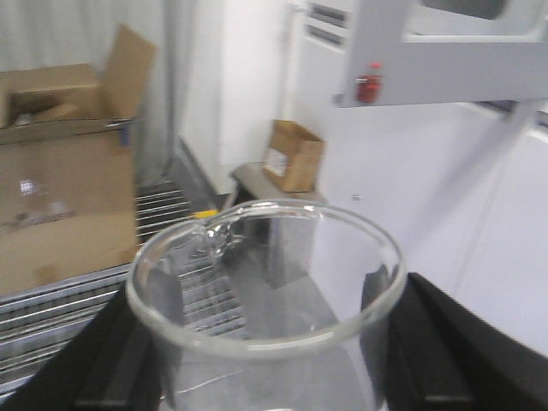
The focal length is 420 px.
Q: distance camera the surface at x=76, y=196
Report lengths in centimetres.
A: Roughly 114.9 centimetres from the viewpoint.
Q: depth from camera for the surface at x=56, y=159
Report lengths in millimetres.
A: The surface at x=56, y=159 sits about 1075 millimetres away.
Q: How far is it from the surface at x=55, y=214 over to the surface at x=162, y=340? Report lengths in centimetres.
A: Close to 119.3 centimetres.
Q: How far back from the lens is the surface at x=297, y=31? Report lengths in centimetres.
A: 154.0 centimetres, roughly.
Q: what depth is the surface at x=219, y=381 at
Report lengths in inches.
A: The camera is 3.5 inches from the surface at x=219, y=381.
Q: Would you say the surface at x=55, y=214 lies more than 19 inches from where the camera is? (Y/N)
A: Y.
